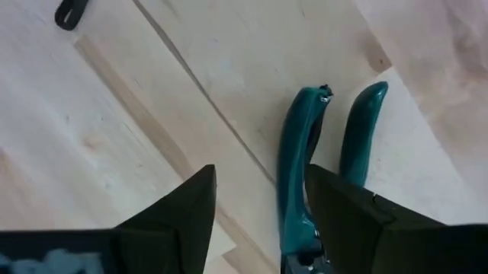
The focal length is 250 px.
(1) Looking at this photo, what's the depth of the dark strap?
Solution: 5.2 inches
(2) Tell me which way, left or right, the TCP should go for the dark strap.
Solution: left
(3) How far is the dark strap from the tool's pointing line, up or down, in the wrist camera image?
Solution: up 2.8 inches
